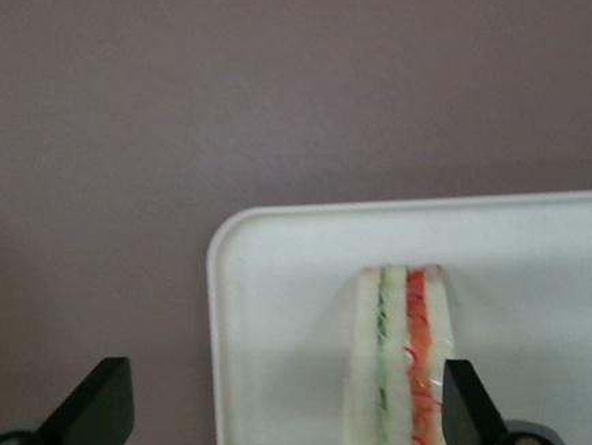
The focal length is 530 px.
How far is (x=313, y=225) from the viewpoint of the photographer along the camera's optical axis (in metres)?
0.320

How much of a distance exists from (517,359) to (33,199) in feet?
1.029

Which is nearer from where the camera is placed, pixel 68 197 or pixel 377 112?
pixel 377 112

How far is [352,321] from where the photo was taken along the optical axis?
1.050ft

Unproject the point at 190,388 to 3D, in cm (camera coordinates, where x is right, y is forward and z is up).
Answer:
(-6.5, 33.7, -10.2)

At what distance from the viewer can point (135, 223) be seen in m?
0.336

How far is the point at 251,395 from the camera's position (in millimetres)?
329

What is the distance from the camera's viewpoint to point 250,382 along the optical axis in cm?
32.9

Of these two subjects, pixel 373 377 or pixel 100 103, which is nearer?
pixel 373 377

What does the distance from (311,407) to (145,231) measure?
0.149 m

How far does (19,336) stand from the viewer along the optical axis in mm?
349

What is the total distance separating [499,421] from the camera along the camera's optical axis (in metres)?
0.115

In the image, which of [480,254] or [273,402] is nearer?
[480,254]

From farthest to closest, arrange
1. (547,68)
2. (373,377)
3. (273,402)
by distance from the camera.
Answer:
(273,402) → (547,68) → (373,377)

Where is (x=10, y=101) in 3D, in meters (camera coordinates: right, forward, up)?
(-0.181, 0.343, 0.077)

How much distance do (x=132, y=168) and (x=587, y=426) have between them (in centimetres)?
31.4

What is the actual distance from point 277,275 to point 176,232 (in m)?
0.068

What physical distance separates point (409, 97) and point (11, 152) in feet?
0.828

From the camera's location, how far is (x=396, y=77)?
1.019 feet

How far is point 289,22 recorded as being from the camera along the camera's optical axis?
0.318 metres

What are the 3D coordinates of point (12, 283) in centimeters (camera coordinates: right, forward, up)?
(-17.9, 34.8, -3.8)

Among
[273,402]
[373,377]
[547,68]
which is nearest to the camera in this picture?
[373,377]

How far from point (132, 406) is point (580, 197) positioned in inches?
10.34
